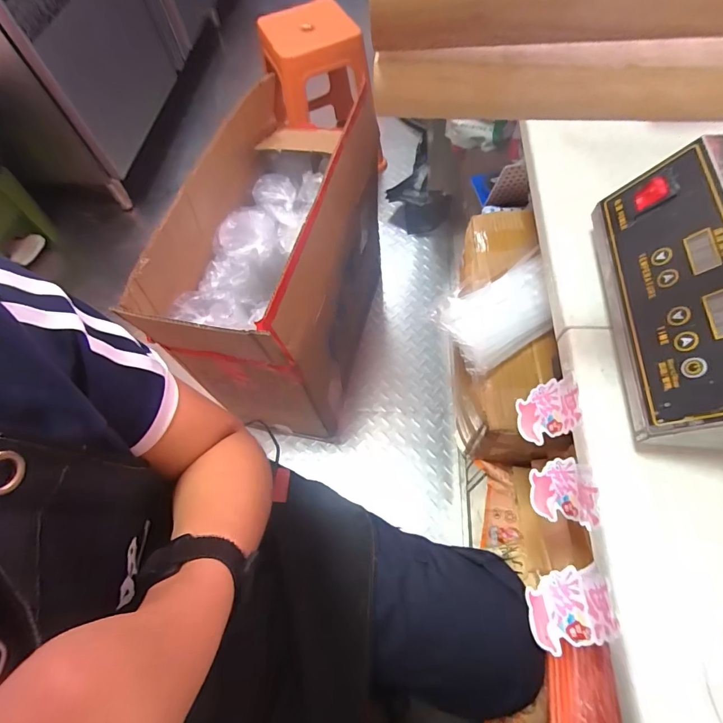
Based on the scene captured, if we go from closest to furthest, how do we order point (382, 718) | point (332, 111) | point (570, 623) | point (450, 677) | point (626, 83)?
1. point (626, 83)
2. point (570, 623)
3. point (450, 677)
4. point (382, 718)
5. point (332, 111)

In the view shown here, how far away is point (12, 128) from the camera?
1208 millimetres

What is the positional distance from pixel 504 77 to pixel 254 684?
1.680ft

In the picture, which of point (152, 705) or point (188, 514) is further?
point (188, 514)

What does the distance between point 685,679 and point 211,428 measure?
1.197 ft

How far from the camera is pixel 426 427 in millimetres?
1135

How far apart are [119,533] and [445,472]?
0.915 m

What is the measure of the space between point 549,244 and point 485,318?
120 mm

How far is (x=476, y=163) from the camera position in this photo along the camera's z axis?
1.327 metres

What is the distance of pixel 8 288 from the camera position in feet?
0.711

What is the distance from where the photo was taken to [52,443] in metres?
0.218

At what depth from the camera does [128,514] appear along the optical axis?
274 mm

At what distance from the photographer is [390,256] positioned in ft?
4.741

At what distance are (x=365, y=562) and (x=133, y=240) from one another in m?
1.586

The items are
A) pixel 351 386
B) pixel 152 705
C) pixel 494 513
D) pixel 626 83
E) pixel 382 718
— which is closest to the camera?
pixel 152 705

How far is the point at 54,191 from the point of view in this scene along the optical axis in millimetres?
1361

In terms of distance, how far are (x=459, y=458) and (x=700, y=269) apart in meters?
0.841

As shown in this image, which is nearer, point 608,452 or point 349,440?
point 608,452

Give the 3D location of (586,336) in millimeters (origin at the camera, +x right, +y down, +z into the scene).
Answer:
(194, -22, 345)

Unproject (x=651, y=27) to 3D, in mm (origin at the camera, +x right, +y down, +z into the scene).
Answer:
(108, -124, 149)

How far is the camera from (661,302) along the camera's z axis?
0.289 metres

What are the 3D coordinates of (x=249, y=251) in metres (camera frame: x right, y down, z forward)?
(-0.231, -0.226, 0.820)

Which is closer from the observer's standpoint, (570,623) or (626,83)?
(626,83)
